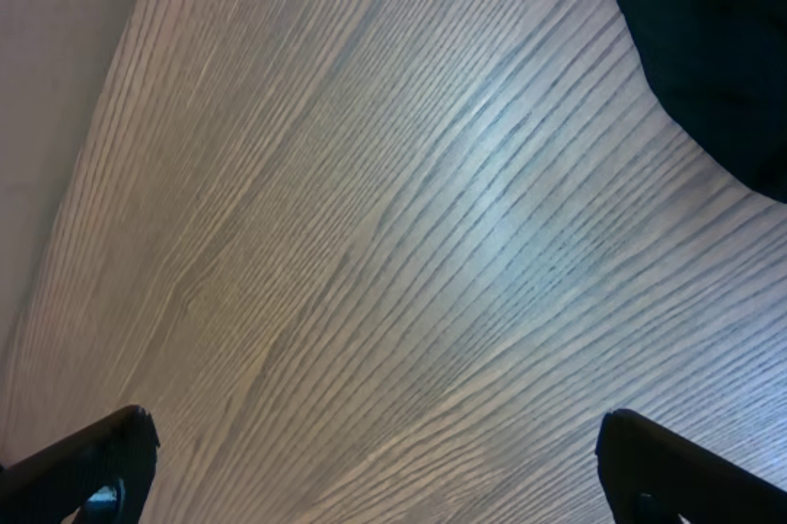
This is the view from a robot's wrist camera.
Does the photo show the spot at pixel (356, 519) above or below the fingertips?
below
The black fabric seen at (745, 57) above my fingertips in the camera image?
yes
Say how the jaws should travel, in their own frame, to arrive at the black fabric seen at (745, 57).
17.0 cm to the right, 6.7 cm up, 16.5 cm forward
